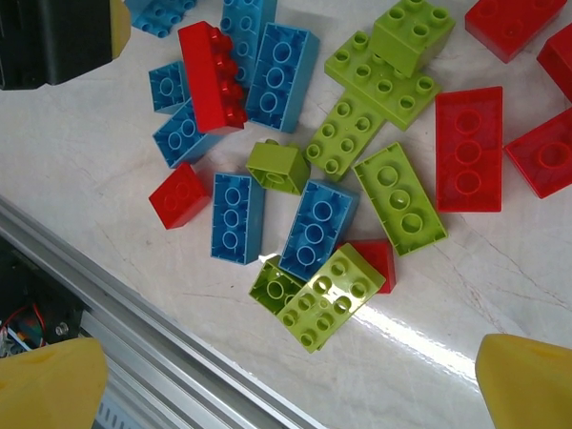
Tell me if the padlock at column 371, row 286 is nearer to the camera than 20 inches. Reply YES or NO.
Padlock not visible
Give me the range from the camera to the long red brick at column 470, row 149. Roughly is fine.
8 inches
